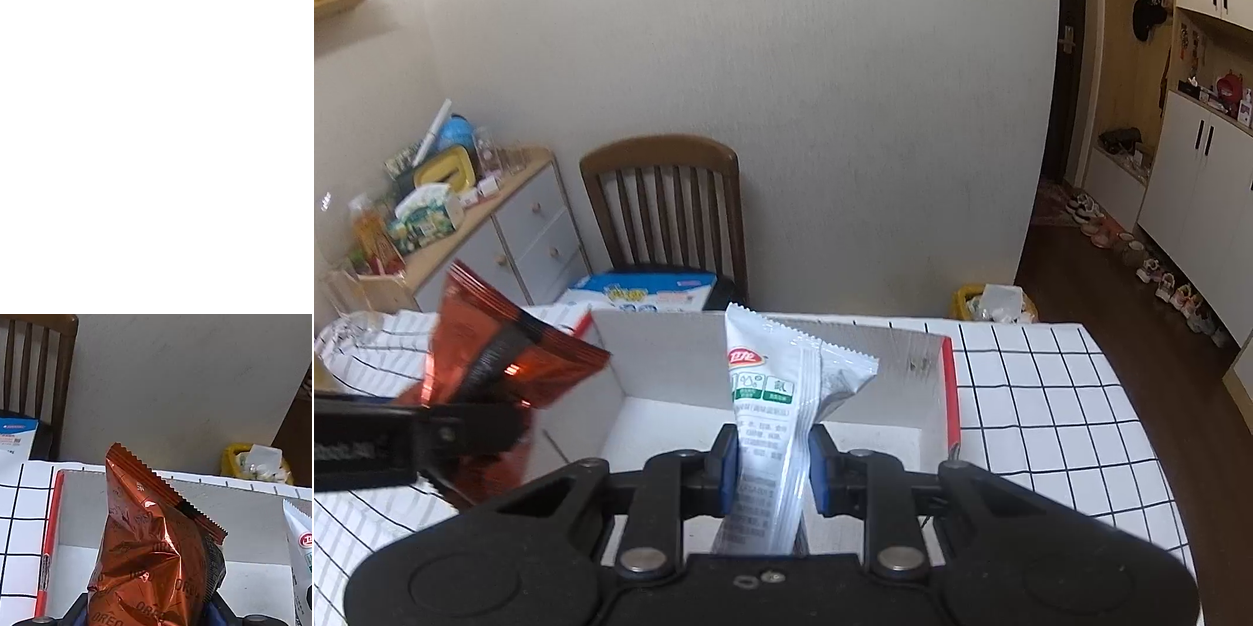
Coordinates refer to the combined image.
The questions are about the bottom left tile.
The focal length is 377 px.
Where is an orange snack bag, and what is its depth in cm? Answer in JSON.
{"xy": [154, 579], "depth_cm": 12.4}
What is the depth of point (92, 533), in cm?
36.3
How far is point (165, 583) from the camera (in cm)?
12.2
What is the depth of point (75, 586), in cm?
35.1
